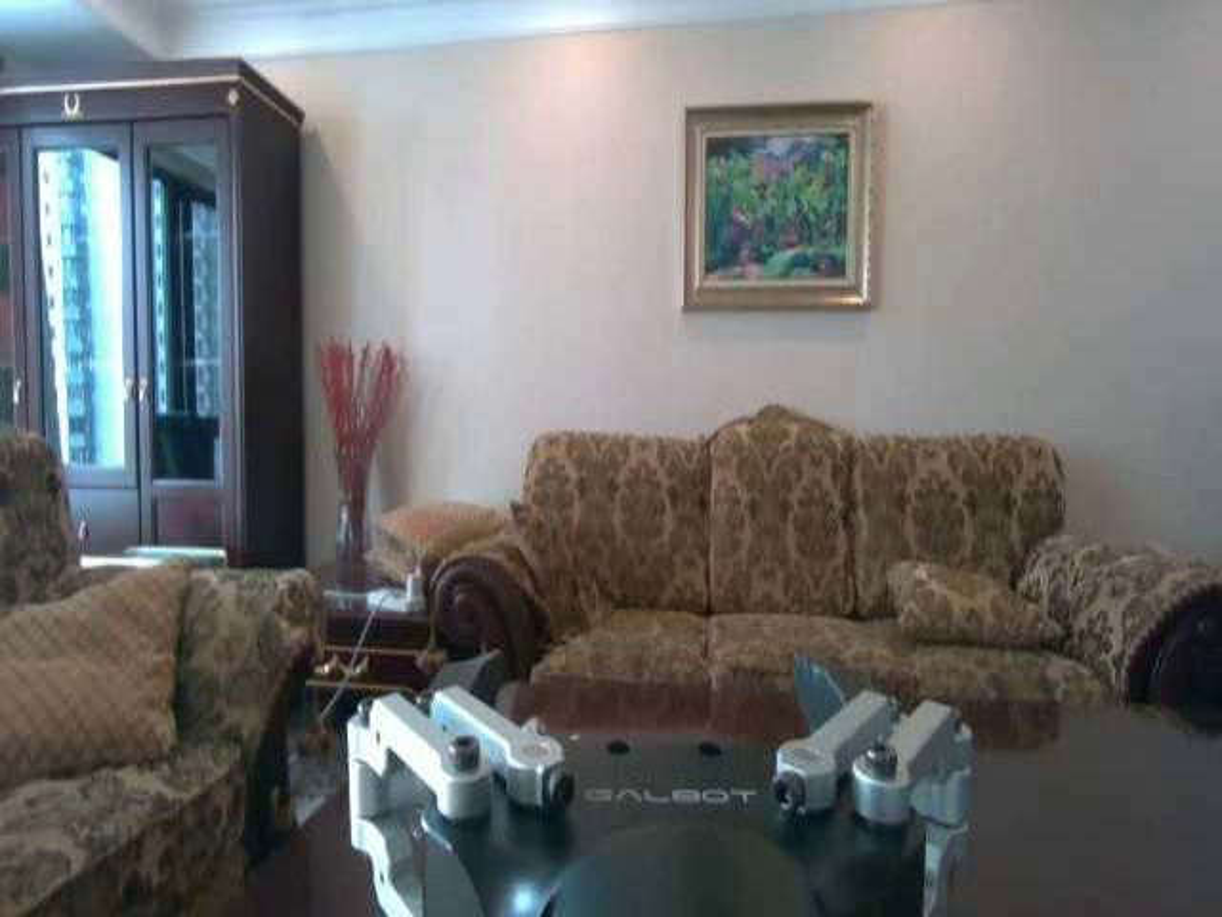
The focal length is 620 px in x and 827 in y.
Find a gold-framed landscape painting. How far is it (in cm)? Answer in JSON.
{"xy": [778, 182], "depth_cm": 269.9}
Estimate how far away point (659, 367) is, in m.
2.79
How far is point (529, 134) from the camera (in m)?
2.85
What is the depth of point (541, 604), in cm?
198.4
